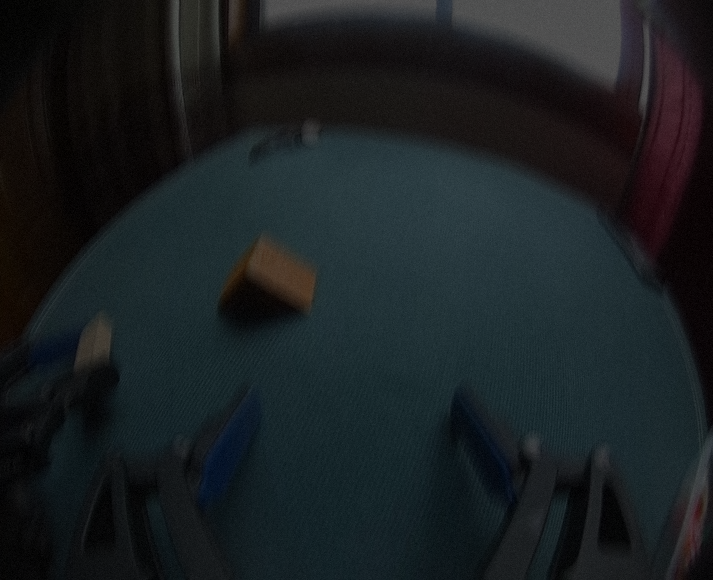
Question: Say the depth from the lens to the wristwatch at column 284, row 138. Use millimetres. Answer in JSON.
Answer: {"result_mm": 313}

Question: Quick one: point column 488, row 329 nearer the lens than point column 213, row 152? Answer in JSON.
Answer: {"result": true}

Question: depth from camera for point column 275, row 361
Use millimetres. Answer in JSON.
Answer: {"result_mm": 131}

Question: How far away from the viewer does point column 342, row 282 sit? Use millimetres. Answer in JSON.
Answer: {"result_mm": 164}

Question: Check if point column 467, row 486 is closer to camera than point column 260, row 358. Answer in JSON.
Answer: {"result": true}

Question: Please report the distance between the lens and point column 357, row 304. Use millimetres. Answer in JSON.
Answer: {"result_mm": 154}

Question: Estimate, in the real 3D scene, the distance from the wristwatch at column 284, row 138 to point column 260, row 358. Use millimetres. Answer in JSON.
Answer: {"result_mm": 324}

